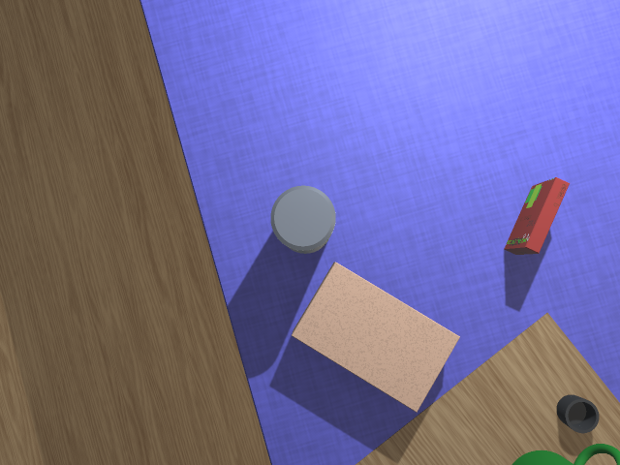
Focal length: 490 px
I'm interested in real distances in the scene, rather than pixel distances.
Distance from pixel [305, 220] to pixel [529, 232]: 260 mm
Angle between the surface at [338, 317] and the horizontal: 0°
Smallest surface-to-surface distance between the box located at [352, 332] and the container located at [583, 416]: 155 mm
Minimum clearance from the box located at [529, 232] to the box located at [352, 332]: 123 mm
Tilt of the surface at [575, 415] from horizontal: 0°
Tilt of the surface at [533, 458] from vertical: 2°
